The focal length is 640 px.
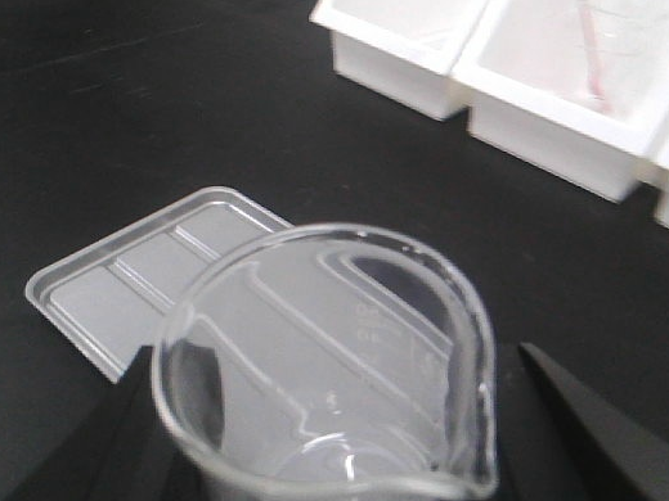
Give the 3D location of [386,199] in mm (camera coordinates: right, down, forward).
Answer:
(37, -36, 452)

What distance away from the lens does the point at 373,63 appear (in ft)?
1.865

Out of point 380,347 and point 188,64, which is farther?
point 188,64

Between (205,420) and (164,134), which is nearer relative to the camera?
(205,420)

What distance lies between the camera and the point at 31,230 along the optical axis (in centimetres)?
40.2

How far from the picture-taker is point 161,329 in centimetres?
33.8

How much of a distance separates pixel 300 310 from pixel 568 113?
373 millimetres

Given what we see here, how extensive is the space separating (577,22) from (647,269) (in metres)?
0.245

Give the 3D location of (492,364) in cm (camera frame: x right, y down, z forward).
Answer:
(2.5, 1.8, 10.4)

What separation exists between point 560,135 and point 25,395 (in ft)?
1.253

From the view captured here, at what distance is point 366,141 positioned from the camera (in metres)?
0.517

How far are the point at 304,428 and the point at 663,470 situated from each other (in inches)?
2.86

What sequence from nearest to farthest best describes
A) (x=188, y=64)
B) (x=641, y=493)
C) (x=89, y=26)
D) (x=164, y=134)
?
(x=641, y=493) → (x=164, y=134) → (x=188, y=64) → (x=89, y=26)

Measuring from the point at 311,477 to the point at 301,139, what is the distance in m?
0.424

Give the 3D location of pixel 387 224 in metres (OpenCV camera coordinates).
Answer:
(0.036, -0.018, 0.430)

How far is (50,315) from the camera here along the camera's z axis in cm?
33.4

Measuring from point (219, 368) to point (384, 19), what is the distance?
22.20 inches

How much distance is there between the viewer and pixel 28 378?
0.316 meters

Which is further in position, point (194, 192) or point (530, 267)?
point (194, 192)

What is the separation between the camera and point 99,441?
0.084 metres

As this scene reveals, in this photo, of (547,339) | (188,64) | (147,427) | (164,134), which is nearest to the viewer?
(147,427)

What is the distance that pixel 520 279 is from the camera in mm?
397

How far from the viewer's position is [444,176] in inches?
18.96
